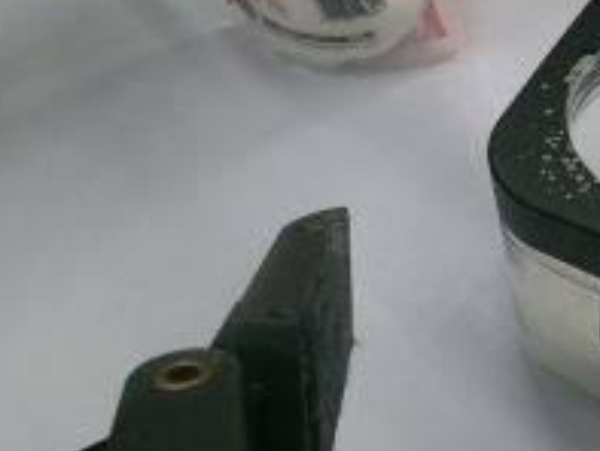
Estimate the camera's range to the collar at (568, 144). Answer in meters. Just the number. 0.118
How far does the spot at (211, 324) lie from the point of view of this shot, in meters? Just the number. 0.227
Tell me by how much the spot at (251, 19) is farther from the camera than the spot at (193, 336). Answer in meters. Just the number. 0.065
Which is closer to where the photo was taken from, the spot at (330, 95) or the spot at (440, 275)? spot at (440, 275)
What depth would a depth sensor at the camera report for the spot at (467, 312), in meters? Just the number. 0.195
